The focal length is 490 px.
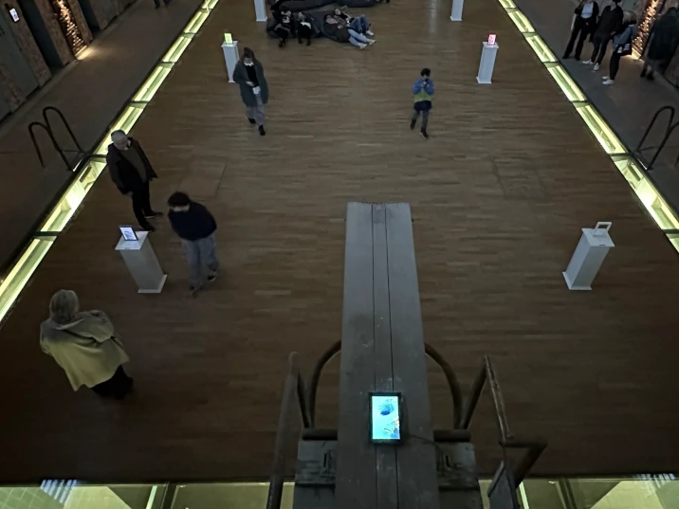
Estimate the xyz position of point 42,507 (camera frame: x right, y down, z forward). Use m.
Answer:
(-2.48, 2.08, 4.62)

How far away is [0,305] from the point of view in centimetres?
606

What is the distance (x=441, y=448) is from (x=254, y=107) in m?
6.42

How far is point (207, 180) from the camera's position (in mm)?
7628

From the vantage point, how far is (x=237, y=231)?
268 inches

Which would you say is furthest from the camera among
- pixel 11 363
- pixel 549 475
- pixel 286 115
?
pixel 286 115

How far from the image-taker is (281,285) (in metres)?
6.11

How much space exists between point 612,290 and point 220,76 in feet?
27.2

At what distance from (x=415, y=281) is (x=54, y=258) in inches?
207

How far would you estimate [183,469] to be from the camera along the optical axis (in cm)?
473

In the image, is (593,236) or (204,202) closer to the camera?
(593,236)

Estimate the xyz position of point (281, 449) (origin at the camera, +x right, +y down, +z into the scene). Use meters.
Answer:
(-0.32, 1.09, 3.04)

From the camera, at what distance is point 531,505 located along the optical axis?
4446 millimetres

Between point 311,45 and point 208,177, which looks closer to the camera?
point 208,177

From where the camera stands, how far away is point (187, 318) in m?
5.85

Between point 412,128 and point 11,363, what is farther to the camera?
point 412,128

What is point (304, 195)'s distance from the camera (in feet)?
23.9

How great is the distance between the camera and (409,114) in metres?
8.92

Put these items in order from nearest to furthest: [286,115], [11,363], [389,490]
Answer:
[389,490]
[11,363]
[286,115]

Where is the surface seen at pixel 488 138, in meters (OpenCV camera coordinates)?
(2.60, -2.03, 8.27)

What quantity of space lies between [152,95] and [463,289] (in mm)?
7263

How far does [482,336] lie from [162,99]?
747 centimetres

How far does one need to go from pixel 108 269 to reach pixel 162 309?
1.04 meters
